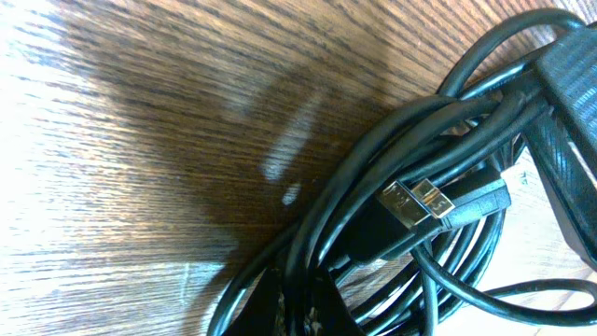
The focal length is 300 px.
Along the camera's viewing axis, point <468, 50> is 10 cm out.
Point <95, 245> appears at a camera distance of 7 cm.
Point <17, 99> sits 5 cm from the camera.
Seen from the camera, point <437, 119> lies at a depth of 9 cm.
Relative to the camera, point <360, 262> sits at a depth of 9 cm.
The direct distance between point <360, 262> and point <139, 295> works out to 6 cm.
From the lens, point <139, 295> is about 8 cm away.
